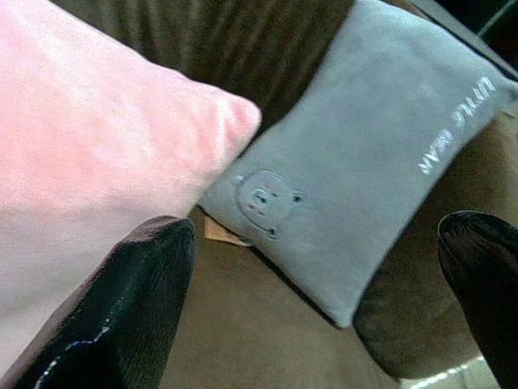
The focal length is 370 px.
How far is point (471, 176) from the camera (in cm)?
53.2
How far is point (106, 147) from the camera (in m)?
0.20
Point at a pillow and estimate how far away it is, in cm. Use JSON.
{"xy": [323, 193], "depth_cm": 47.6}
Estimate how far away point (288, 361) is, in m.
0.45
